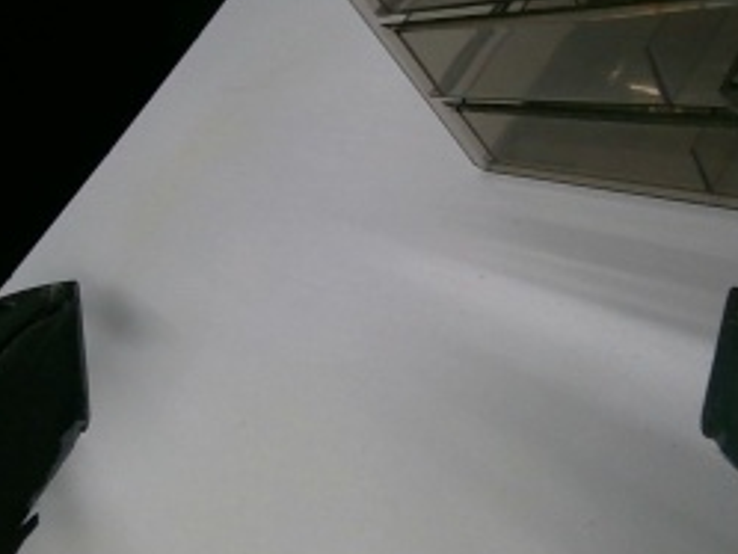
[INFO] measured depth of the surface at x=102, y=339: 352 millimeters
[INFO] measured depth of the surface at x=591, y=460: 158 millimeters
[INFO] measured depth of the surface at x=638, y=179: 184 millimeters
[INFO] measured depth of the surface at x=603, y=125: 171 millimeters
